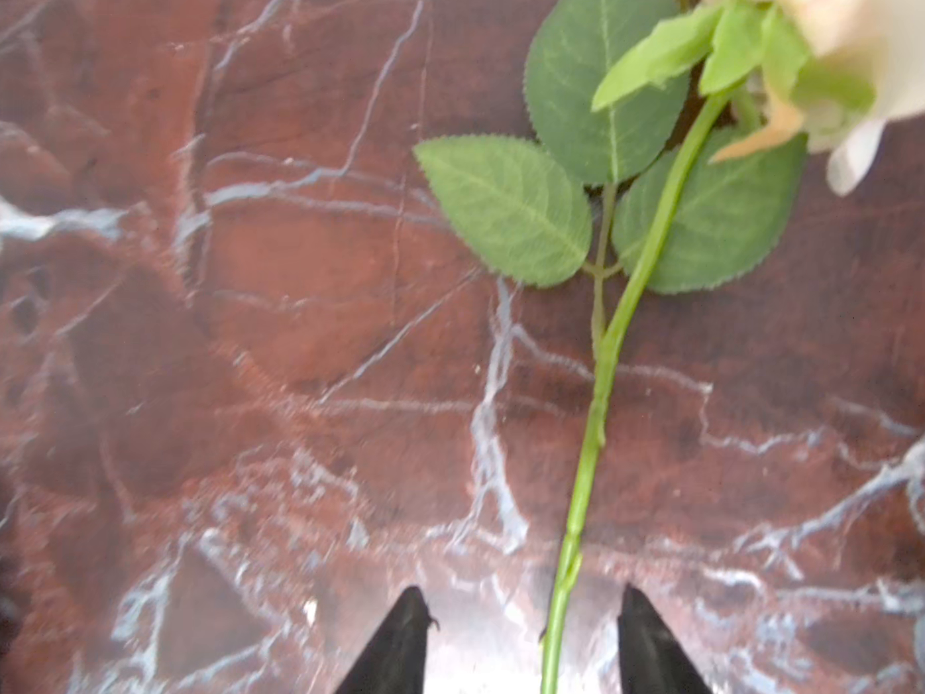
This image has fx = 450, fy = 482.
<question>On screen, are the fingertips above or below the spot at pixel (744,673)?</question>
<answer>In the picture, the fingertips are above the spot at pixel (744,673).</answer>
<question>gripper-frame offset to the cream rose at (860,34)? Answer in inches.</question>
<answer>Move the gripper 2.7 inches to the right, 4.0 inches up and 1.7 inches forward.</answer>
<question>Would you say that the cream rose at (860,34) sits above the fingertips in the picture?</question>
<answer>Yes.</answer>
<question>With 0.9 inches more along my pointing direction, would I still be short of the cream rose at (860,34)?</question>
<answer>yes</answer>
